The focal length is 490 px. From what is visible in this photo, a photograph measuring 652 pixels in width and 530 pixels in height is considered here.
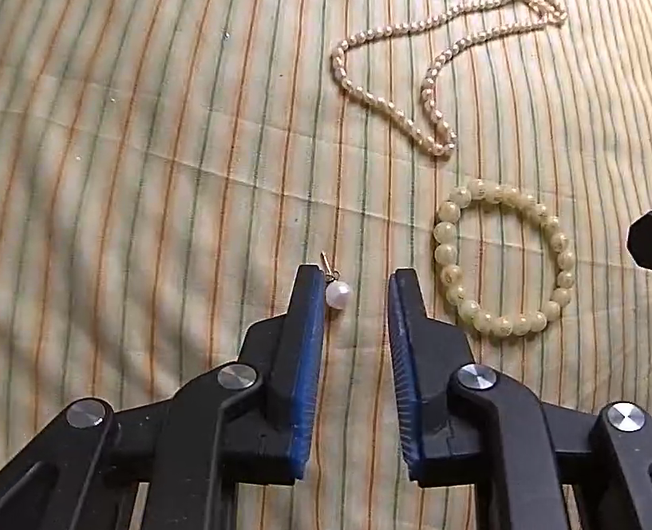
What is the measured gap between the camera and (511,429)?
0.229ft

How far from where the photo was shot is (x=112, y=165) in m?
0.144

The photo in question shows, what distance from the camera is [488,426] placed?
0.072 metres

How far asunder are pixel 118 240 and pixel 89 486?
3.75 inches

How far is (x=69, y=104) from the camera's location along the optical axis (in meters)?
0.142

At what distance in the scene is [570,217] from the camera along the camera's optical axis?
18.6 cm

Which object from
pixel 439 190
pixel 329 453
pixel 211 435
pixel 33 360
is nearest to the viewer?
pixel 211 435

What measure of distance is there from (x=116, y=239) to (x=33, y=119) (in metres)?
0.051

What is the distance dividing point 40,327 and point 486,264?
152 mm

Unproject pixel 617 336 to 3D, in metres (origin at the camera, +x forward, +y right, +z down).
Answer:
(0.185, 0.123, 0.037)

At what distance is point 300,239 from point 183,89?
0.211 feet

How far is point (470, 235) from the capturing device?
0.174 meters

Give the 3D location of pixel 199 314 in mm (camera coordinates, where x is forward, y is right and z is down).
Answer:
(147, -38, 16)

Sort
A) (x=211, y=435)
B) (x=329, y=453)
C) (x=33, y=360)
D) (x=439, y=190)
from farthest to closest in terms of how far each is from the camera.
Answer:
(x=439, y=190), (x=329, y=453), (x=33, y=360), (x=211, y=435)

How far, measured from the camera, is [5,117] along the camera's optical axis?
0.135 meters

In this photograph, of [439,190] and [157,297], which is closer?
[157,297]

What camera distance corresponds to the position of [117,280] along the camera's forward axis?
5.53 inches

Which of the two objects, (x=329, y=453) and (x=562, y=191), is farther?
(x=562, y=191)

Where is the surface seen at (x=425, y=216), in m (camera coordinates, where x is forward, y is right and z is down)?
(0.171, 0.035, -0.017)

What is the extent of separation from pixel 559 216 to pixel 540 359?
0.059 metres

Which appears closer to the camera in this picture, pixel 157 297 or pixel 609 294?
pixel 157 297

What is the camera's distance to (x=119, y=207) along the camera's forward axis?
14.4 centimetres
